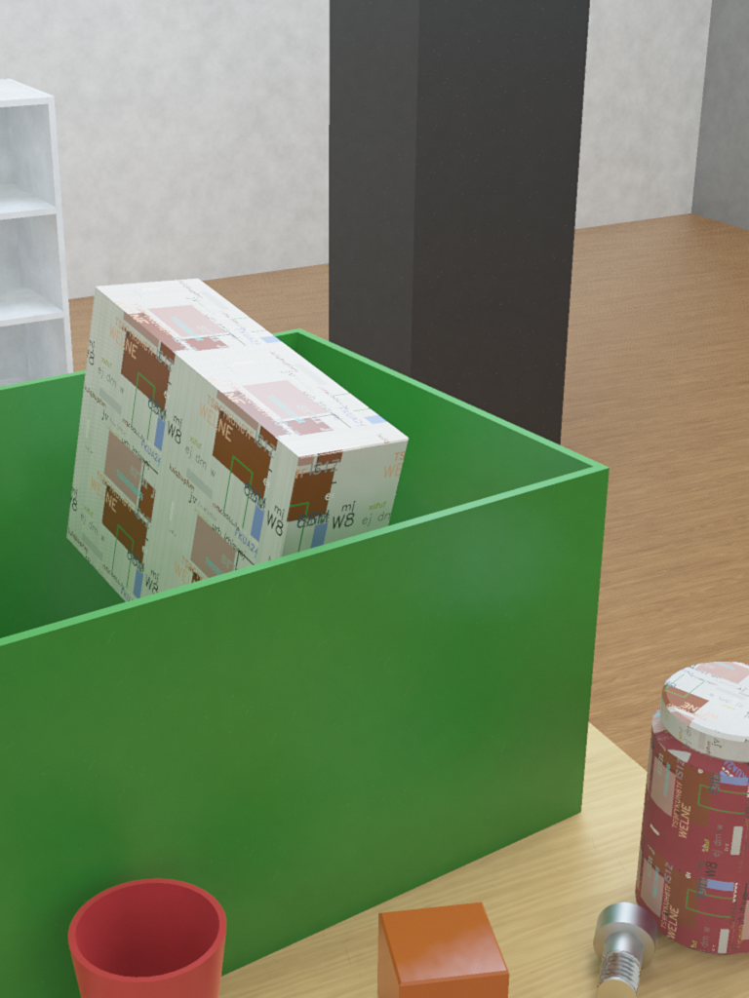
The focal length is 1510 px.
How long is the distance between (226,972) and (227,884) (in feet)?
0.175

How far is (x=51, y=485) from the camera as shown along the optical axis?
0.944 m

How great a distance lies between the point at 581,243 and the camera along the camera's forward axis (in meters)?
5.192

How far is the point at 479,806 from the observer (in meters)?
0.831

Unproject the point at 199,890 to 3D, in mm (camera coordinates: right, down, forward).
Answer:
(-79, 176, 679)

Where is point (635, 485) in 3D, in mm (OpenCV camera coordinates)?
(558, -28, 3225)

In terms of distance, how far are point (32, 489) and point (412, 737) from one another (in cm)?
30.8

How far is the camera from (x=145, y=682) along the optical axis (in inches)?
26.23

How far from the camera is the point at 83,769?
0.662m

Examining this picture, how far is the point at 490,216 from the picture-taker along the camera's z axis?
9.005ft

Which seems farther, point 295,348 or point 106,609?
point 295,348

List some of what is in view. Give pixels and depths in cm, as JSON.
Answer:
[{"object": "block", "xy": [440, 954], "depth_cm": 69.7}, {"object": "box", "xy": [214, 444], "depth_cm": 77.3}]

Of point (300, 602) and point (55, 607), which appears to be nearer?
point (300, 602)

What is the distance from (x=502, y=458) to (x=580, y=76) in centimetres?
202.3

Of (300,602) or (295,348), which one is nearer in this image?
(300,602)

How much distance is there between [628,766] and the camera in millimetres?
934

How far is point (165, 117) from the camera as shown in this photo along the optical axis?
4434 millimetres

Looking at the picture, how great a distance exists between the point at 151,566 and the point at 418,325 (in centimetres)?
195.8
